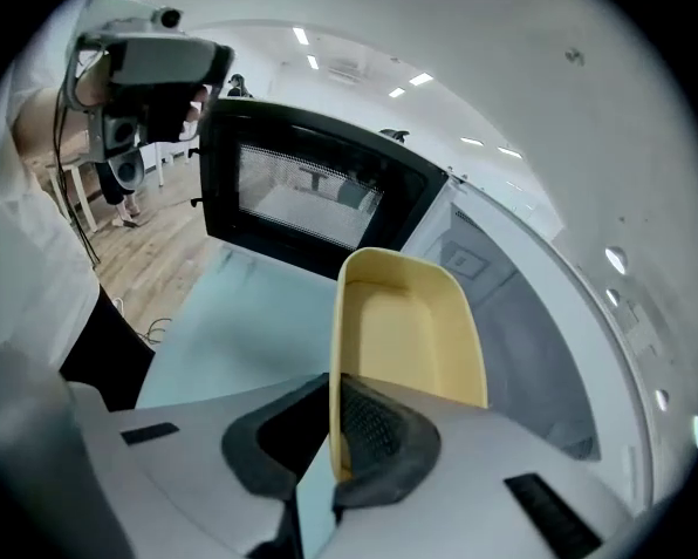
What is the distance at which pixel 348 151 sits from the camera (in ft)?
0.65

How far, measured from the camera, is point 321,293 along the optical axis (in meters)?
0.31

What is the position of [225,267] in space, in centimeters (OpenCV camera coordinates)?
(-22.4, -2.3, 28.0)

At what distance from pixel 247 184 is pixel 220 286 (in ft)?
0.57

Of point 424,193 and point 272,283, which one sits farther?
point 272,283

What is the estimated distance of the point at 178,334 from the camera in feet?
0.63

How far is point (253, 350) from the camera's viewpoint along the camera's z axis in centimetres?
21.9

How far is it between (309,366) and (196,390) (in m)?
0.17

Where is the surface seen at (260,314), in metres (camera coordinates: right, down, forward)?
(-0.138, 0.054, 0.253)

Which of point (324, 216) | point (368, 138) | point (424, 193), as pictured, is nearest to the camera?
point (368, 138)

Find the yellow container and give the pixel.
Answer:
(408, 338)

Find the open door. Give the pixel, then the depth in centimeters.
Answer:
(309, 197), 25.4 centimeters

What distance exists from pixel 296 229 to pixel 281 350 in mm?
201

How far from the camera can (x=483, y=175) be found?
14.386ft

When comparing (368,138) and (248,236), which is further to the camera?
(248,236)

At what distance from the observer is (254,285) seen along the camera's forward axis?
0.28 m

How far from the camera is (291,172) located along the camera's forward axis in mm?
228

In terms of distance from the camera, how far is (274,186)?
0.24 m

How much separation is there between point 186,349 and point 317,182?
1.016 ft
